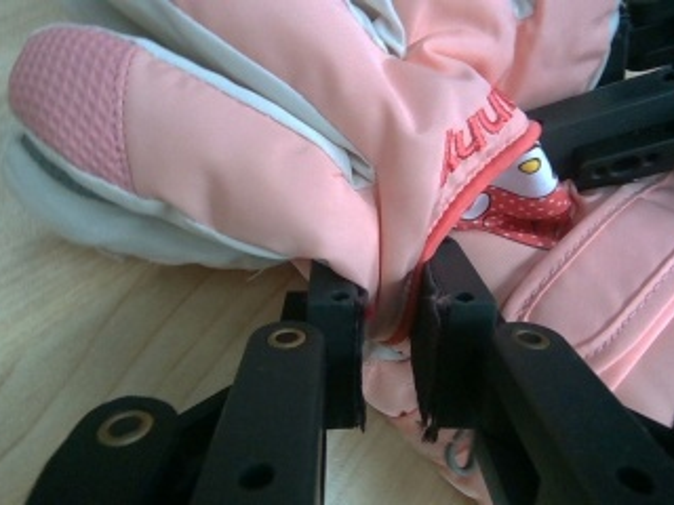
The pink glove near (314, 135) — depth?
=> 7.3 centimetres
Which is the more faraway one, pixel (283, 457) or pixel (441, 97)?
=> Pixel (441, 97)
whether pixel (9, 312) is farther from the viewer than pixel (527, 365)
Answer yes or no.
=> Yes
